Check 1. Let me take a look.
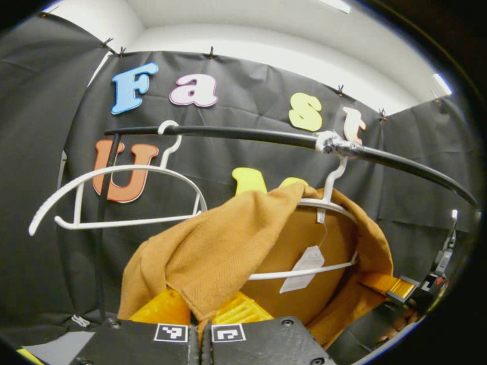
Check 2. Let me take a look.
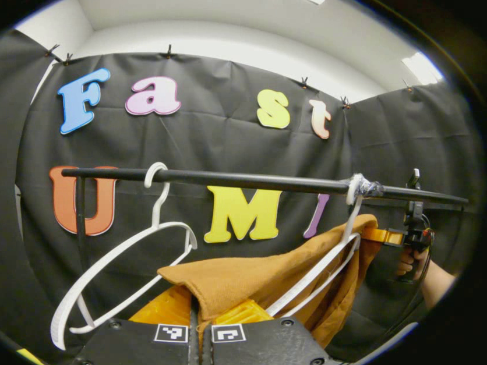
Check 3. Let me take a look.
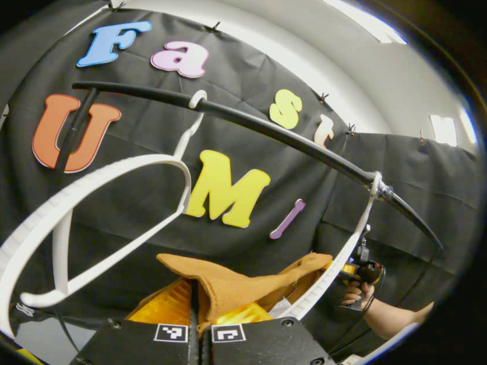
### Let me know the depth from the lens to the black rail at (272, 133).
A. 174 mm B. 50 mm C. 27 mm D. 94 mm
A

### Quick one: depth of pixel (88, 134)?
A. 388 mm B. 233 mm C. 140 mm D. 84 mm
A

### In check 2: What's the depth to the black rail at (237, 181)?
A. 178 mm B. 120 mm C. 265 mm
A

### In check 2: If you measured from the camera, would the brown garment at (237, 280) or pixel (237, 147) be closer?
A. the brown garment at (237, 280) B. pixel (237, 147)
A

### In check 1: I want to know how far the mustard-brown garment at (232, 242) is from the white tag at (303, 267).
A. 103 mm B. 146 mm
A

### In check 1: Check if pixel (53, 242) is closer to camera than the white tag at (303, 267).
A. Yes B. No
B

